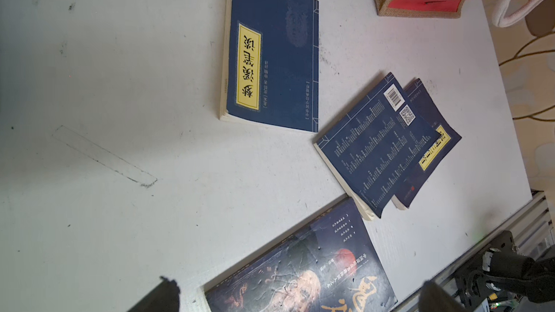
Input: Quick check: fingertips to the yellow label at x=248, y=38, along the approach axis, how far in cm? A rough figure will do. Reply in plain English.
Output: I'd say 26 cm.
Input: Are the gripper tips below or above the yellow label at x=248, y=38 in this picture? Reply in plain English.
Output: In the picture, the gripper tips are below the yellow label at x=248, y=38.
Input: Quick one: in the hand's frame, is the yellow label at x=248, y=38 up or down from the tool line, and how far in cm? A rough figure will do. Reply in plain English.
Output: Shift 7 cm up to line up.
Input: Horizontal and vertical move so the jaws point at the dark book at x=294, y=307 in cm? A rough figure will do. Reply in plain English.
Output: Go 1 cm to the left and 19 cm down.
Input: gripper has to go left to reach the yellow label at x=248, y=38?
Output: Yes
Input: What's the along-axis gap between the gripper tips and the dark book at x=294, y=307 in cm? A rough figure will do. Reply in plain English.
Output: Close to 12 cm.
